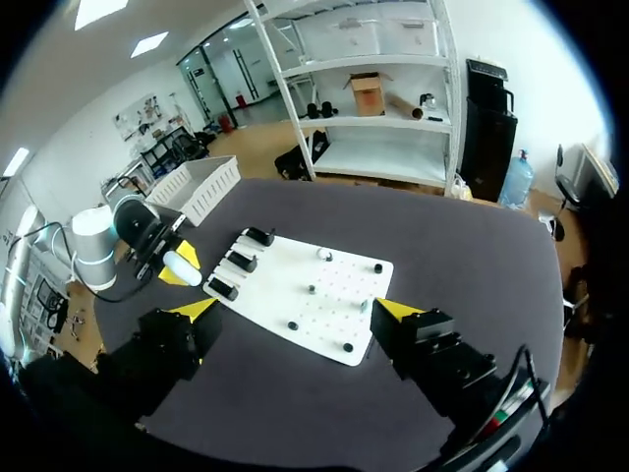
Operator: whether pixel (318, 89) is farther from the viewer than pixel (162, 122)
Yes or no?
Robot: no
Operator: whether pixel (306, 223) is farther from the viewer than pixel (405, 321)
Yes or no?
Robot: yes
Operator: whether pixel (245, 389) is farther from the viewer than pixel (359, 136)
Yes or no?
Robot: no
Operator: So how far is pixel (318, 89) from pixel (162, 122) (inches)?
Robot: roughly 146.7 in
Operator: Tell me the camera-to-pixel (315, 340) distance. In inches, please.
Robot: roughly 9.6 in
